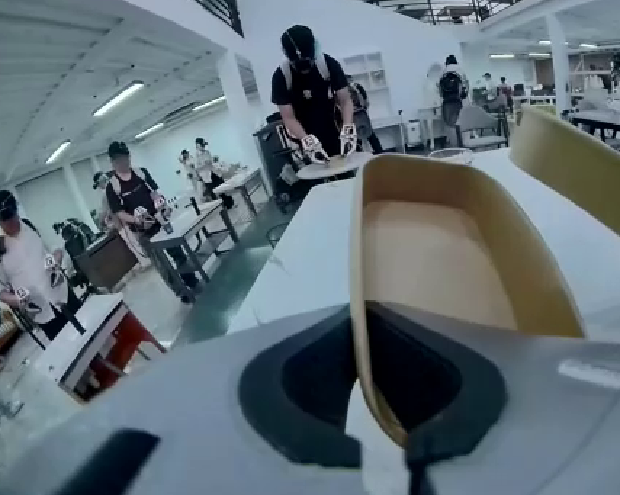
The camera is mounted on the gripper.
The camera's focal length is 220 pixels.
<question>Quick one: how much further out is the spot at 446,45 than the spot at 446,186?</question>
<answer>2.25 meters</answer>
<question>How far off is the spot at 446,45 from the spot at 272,134?</question>
<answer>3.71 meters</answer>
<question>Which of the spot at 408,0 and the spot at 365,12 is at the front, depth-wise?</question>
<answer>The spot at 365,12</answer>
<question>Work out how far the spot at 408,0 is from the spot at 195,288.</question>
<answer>7.21 meters</answer>
